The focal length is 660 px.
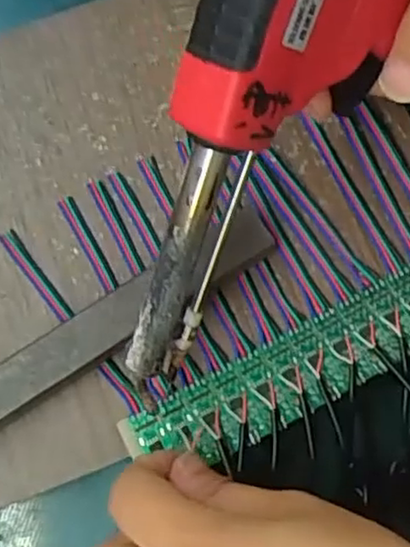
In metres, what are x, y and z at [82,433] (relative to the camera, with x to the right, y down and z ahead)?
(-0.049, 0.064, 0.266)

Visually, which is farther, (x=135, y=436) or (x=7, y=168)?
(x=7, y=168)

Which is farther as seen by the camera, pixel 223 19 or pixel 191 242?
pixel 191 242

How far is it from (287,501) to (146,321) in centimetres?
7.5

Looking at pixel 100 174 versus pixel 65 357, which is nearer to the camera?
pixel 65 357

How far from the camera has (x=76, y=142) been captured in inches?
11.55

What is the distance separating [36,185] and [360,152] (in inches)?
5.62

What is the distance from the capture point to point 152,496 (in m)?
0.210

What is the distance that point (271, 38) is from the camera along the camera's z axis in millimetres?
183

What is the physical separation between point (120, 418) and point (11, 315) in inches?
2.48

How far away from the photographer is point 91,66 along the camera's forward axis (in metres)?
0.300

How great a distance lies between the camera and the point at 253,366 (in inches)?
10.56

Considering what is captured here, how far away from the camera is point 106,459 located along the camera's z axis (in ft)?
0.861

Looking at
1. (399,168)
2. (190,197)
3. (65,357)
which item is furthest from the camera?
(399,168)

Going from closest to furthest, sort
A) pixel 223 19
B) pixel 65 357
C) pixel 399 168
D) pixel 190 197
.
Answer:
pixel 223 19 < pixel 190 197 < pixel 65 357 < pixel 399 168

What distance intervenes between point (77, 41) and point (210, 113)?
0.143m

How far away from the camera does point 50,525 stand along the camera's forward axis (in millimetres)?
290

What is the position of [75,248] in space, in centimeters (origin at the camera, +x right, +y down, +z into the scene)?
(-5.5, -1.1, 28.3)

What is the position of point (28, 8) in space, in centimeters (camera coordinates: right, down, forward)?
(-9.4, -14.1, 35.1)

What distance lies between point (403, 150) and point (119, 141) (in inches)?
4.94

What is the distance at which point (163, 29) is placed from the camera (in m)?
0.304

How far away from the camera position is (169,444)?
26.2cm

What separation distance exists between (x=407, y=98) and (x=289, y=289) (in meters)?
0.091
